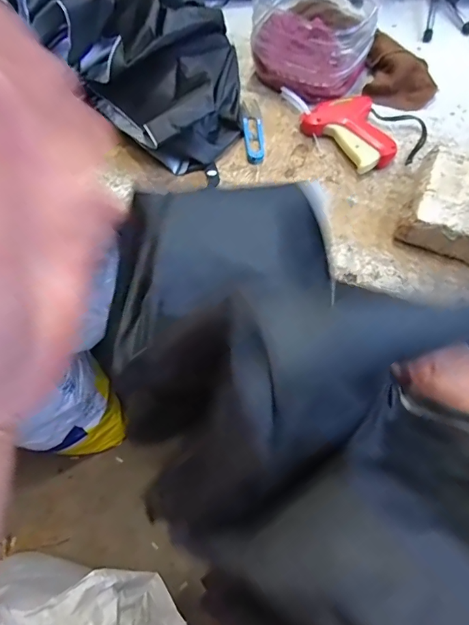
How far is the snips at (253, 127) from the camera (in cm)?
57.2
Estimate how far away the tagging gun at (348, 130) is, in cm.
55.1
